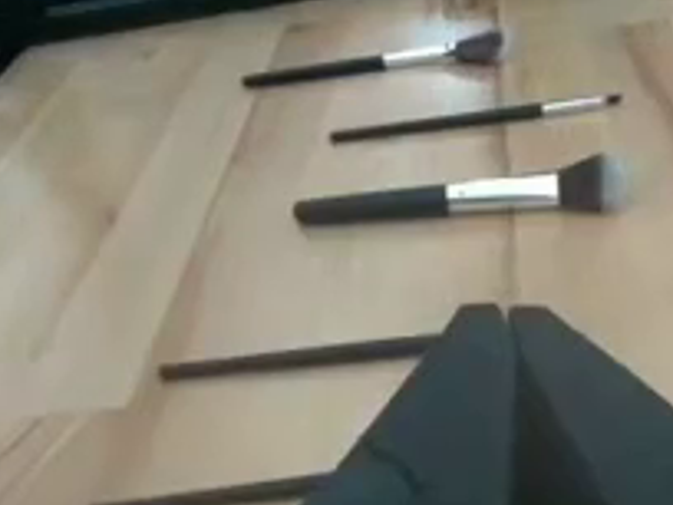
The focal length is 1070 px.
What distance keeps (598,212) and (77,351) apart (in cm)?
20.9

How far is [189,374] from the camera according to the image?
1.280ft

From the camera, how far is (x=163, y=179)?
531mm

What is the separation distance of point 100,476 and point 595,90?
29.8cm

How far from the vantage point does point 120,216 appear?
50.9 centimetres

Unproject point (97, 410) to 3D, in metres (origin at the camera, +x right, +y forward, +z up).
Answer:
(-0.083, 0.386, -0.054)

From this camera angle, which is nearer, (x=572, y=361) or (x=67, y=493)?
(x=572, y=361)

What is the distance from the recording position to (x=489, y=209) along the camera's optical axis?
0.441 m

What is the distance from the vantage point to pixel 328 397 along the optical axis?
0.362 meters

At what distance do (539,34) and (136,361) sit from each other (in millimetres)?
305

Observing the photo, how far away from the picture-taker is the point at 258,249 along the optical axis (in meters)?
0.454

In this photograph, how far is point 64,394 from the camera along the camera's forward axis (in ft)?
1.305

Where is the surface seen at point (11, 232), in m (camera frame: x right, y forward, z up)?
(-0.153, 0.521, 0.010)

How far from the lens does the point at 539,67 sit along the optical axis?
21.67 inches

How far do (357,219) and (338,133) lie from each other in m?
0.092

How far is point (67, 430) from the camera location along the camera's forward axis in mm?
380

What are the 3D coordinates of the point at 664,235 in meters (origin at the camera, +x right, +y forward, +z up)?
(0.124, 0.398, 0.006)

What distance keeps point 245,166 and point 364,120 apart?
0.213ft

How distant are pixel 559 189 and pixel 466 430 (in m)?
0.363
